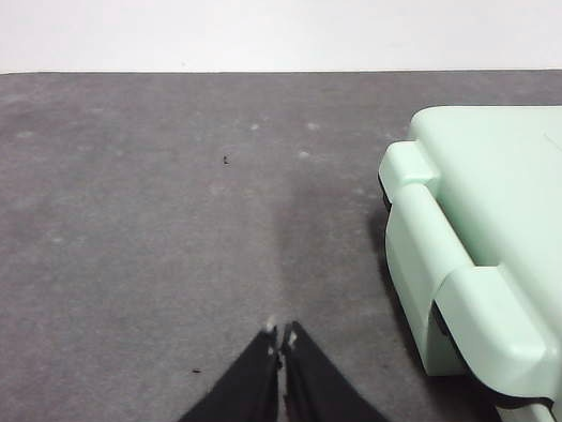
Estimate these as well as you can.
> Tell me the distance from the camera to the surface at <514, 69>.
Approx. 71.0 cm
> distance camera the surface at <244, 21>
Approx. 65.2 cm
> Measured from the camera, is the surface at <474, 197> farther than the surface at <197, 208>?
No
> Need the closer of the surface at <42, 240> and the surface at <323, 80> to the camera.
The surface at <42, 240>
